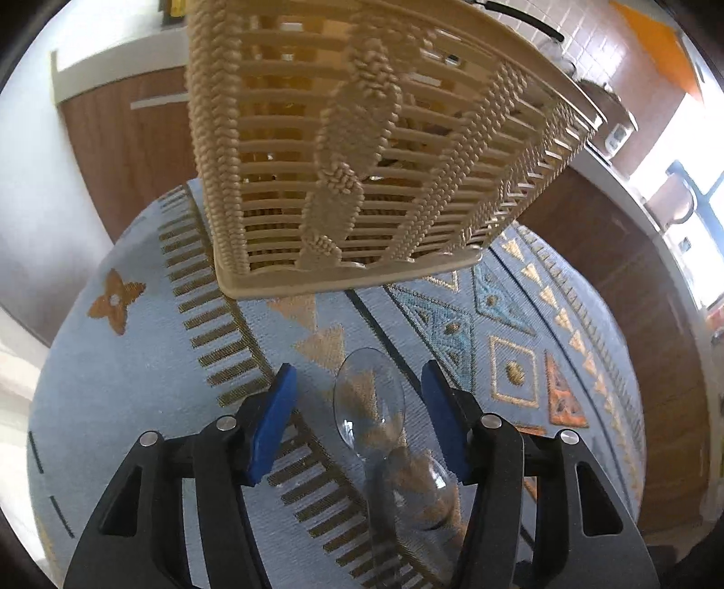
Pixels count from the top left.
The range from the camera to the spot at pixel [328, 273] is 0.14 meters.
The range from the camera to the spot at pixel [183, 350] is 0.12 meters.
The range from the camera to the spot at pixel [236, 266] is 0.12 meters.
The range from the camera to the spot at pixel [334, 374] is 0.13 meters.
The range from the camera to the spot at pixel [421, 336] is 0.16 meters.
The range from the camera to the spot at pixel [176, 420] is 0.10 meters.
